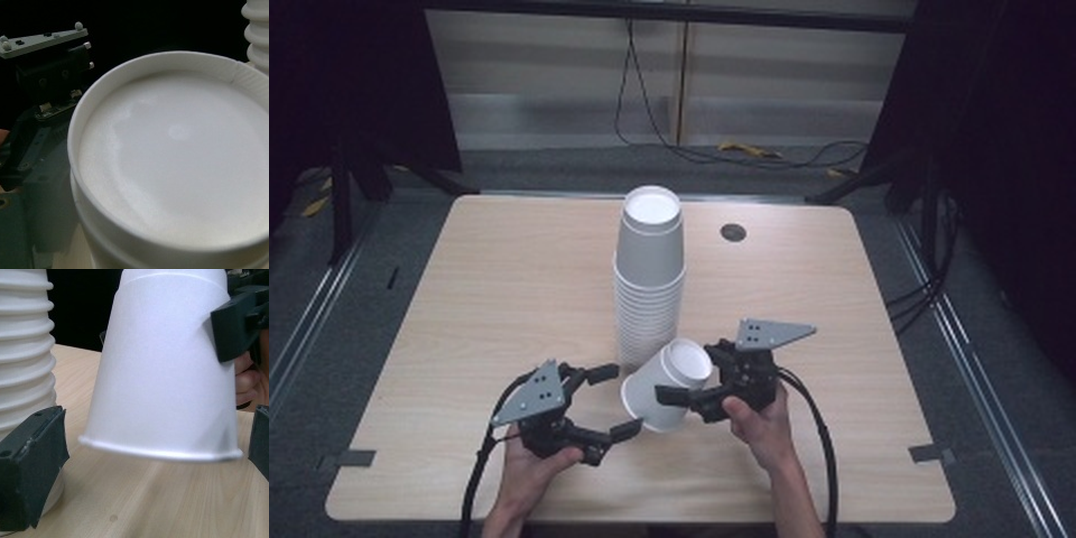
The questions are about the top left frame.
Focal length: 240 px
Along the viewing direction, how far away is the cup at (191, 151)? Reply in plain English.
Roughly 8 cm.

Along the viewing direction, how far away is the surface at (173, 111)? Reply in plain English.
Roughly 9 cm.

Along the viewing direction, how far away is the surface at (109, 104)? Reply in plain English.
Roughly 9 cm.

Along the viewing direction, how far away is the surface at (162, 95)? Reply in plain English.
Roughly 9 cm.

Along the viewing direction, how far away is the surface at (267, 125)? Reply in plain English.
Roughly 8 cm.

Along the viewing direction, how far away is the surface at (174, 80)? Reply in plain English.
Roughly 10 cm.

depth of the surface at (178, 94)
Reply in plain English.
That's 9 cm.

Depth reading at the surface at (242, 196)? Reply in plain English.
It's 7 cm away.

